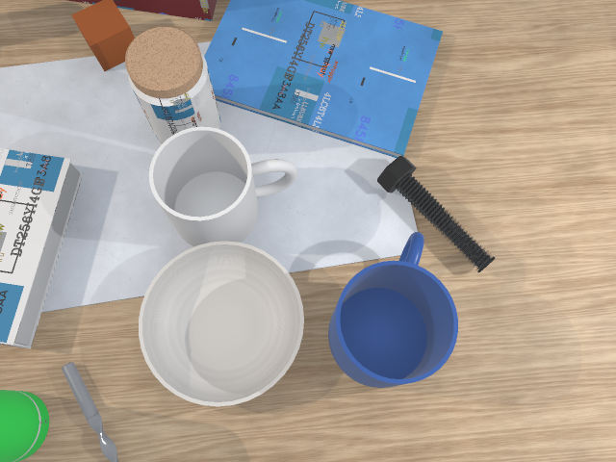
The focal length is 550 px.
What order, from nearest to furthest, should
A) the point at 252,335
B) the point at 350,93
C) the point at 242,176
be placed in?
the point at 252,335 < the point at 242,176 < the point at 350,93

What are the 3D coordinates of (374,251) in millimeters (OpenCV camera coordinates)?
(59, 18, 483)

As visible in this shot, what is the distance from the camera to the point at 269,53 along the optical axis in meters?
0.53

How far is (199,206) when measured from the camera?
487 millimetres

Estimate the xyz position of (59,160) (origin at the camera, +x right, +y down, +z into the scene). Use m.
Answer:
(-0.213, -0.061, 0.469)

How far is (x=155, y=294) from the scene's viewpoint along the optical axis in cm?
44.1

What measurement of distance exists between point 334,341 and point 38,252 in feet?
0.82

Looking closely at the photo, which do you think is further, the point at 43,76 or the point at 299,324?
the point at 43,76

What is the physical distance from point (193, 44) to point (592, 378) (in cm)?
42.0

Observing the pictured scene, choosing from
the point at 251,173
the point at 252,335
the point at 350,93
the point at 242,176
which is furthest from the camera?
the point at 350,93

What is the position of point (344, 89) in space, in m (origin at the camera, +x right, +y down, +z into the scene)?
(0.034, -0.134, 0.520)

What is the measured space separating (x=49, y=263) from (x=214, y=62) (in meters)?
0.24

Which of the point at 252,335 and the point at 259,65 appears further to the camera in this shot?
the point at 259,65

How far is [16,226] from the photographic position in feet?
1.48

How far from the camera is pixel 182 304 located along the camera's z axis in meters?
0.46

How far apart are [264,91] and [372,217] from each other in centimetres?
15.7

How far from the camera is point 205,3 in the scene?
20.81 inches

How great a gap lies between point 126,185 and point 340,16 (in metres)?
0.27

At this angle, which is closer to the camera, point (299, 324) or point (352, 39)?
point (299, 324)

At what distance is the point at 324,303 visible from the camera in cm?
46.9

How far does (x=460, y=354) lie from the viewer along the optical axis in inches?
18.08

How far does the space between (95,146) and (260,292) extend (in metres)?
0.21

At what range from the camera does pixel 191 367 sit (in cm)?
44.1
